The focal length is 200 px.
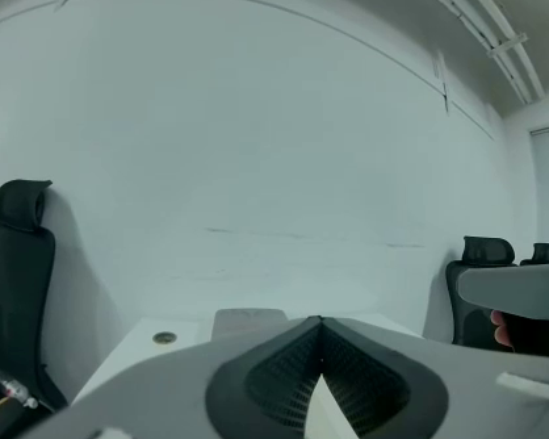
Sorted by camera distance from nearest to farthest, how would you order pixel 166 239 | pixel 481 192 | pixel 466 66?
1. pixel 166 239
2. pixel 481 192
3. pixel 466 66

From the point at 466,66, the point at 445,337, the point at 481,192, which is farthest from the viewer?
the point at 466,66

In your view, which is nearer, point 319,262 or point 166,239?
point 166,239

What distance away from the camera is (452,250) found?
2.903 feet

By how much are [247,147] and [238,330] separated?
1.876 feet

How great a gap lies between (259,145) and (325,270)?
1.722 ft

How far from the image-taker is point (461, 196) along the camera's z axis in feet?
3.054

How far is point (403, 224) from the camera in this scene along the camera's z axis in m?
0.811

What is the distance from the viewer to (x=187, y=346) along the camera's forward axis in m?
0.487

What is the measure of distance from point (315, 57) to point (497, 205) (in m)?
1.916

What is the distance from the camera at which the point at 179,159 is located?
649mm

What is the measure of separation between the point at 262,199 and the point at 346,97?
0.611 metres

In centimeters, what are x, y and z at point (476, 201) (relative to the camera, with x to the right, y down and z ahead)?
(144.3, -14.0, 97.1)

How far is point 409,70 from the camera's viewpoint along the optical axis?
0.898 metres

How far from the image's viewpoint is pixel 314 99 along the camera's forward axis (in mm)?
753

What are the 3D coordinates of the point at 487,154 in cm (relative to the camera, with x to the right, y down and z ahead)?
(184.7, -61.4, 107.4)

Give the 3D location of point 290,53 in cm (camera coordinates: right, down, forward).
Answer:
(3.6, -74.1, 74.0)

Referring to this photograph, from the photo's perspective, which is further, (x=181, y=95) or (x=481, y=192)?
(x=481, y=192)

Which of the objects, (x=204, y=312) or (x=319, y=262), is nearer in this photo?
(x=204, y=312)

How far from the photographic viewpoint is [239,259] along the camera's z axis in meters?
0.675

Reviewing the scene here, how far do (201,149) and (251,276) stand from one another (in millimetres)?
464

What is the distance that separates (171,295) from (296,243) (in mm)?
462

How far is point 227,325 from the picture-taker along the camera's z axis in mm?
471
